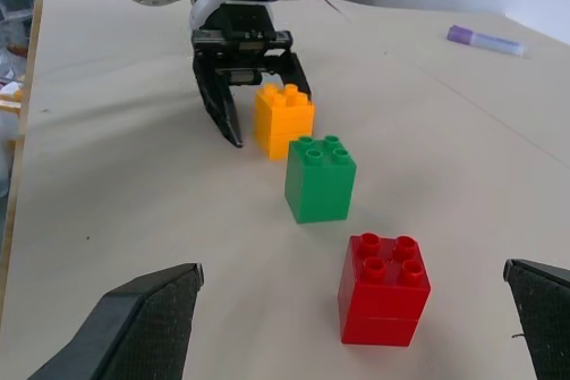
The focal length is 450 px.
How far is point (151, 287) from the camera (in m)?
0.079
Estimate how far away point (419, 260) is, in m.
0.191
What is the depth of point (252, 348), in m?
0.185
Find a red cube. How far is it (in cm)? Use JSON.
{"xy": [384, 289], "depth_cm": 17.7}
